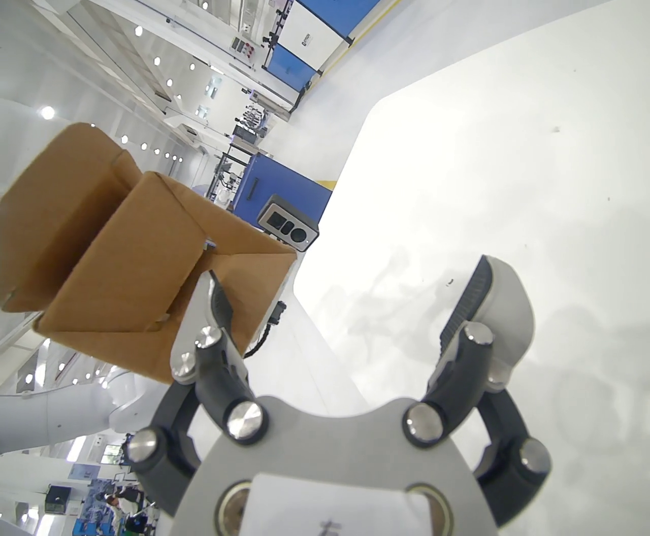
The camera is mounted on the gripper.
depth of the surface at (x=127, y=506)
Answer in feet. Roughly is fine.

11

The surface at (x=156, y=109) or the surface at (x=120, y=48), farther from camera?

surface at (x=156, y=109)

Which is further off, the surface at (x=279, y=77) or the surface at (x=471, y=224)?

surface at (x=279, y=77)

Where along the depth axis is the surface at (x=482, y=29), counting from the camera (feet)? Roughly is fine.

5

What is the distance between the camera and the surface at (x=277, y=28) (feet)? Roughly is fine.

14

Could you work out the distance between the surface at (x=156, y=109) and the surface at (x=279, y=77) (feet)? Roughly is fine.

10

